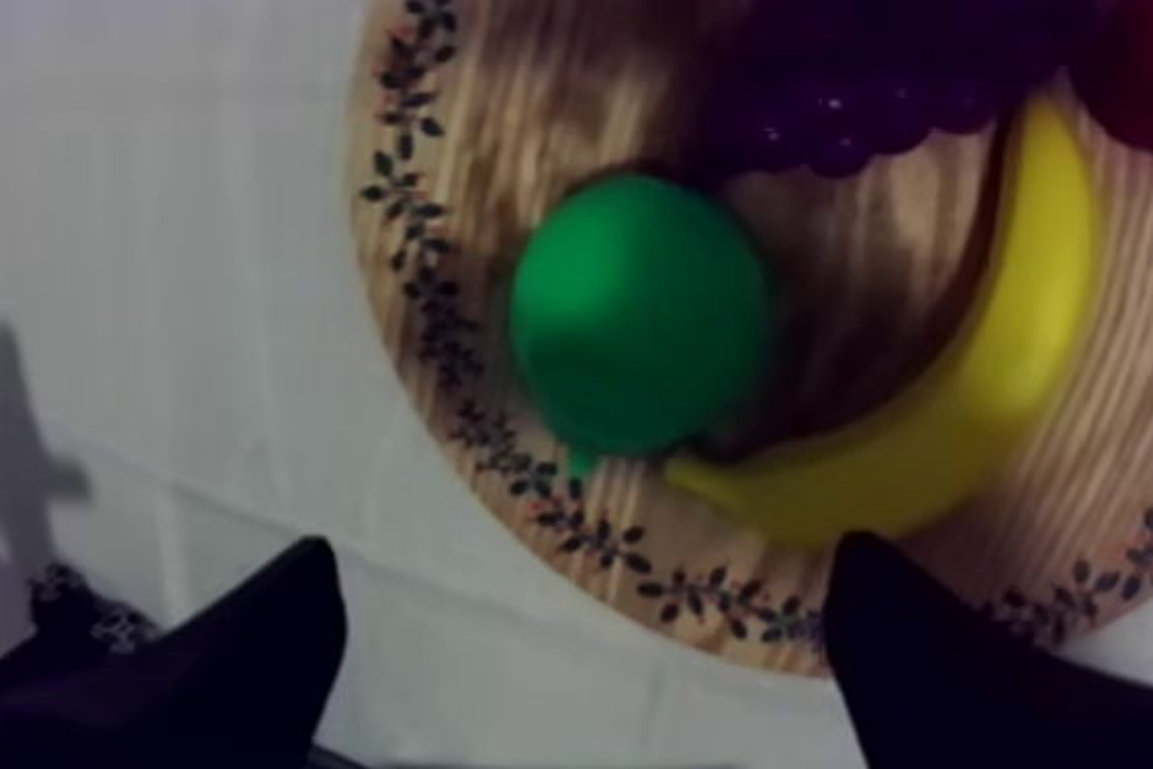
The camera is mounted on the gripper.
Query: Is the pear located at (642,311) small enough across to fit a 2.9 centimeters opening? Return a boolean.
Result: False
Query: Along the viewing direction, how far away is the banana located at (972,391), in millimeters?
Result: Depth: 178 millimeters.
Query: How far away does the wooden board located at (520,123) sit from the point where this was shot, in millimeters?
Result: 227 millimeters, roughly.
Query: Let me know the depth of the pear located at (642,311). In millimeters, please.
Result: Around 180 millimeters.
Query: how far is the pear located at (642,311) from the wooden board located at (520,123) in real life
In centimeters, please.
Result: It's about 8.5 centimeters.
